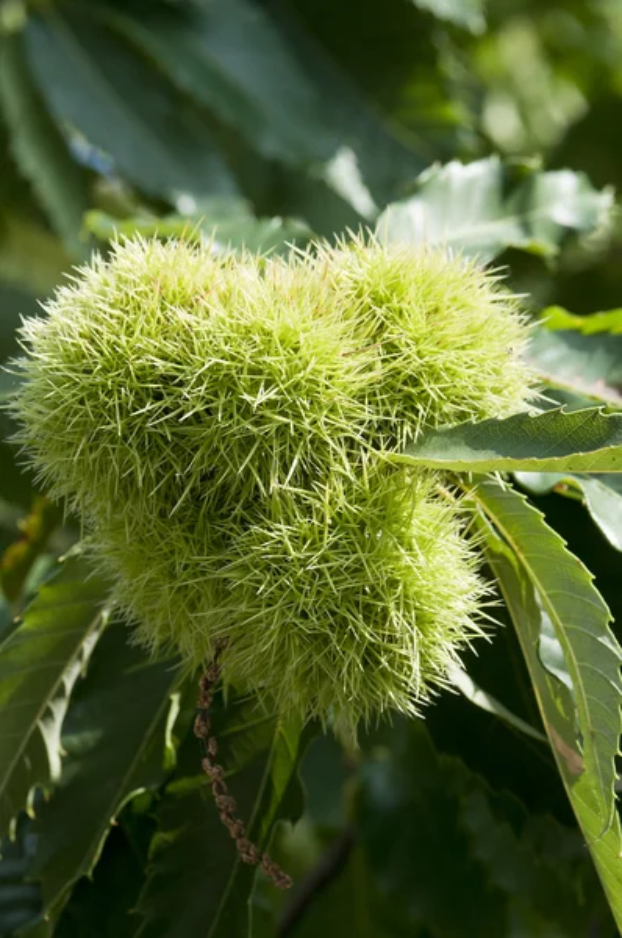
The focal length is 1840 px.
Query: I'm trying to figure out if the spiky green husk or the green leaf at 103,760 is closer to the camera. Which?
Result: spiky green husk
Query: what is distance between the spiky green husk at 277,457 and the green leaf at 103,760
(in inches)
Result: 5.2
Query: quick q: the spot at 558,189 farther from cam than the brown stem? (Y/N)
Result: Y.
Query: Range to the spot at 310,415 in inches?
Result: 14.3
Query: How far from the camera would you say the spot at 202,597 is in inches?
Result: 14.6
